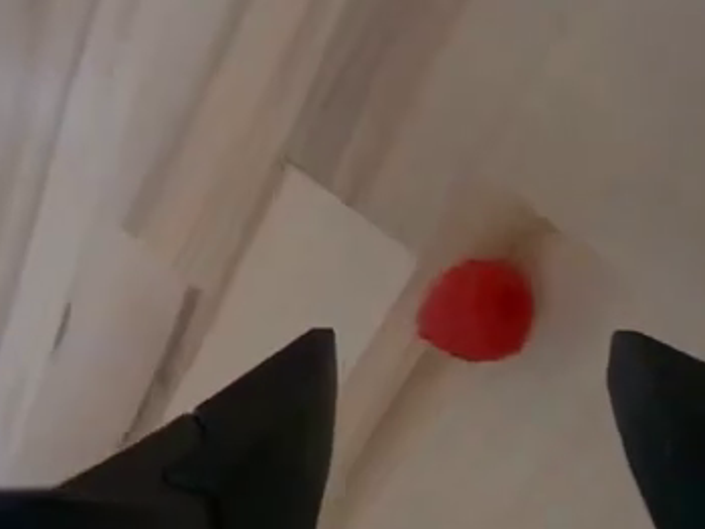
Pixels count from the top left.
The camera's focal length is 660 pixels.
I'm checking: the spot at (388,449) further than 8.5 cm from the camera? Yes
I'd like the distance from the camera to the spot at (184,89). 17.9 cm
Camera-wise, the spot at (136,348) or the spot at (514,57), which is closer? The spot at (514,57)
Could you estimate how far the spot at (687,259) is from the camera? 13.3 cm
Find the distance between the spot at (334,485) and the spot at (83,41). 14.6 cm
please estimate depth for the spot at (83,41) 19.0 cm
Please give distance of the spot at (687,259) from the spot at (514,57). 5.7 cm
Give the depth of the spot at (334,485) relative to the camera. 19.6 cm
